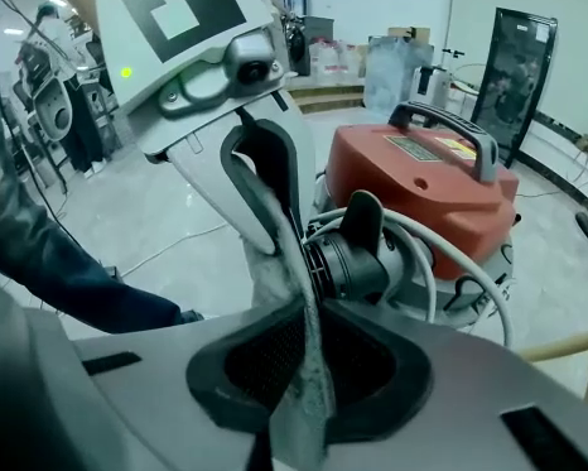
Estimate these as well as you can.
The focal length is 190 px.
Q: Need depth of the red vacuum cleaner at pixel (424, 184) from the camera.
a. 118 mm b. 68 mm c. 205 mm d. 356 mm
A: a
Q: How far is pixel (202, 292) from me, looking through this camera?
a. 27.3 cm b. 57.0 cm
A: b
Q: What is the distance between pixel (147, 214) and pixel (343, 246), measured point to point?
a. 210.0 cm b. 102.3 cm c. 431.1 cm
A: b
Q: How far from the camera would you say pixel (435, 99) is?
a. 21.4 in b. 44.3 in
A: b
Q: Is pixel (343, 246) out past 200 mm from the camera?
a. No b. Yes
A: a
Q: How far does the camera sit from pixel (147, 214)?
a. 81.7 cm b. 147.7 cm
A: a
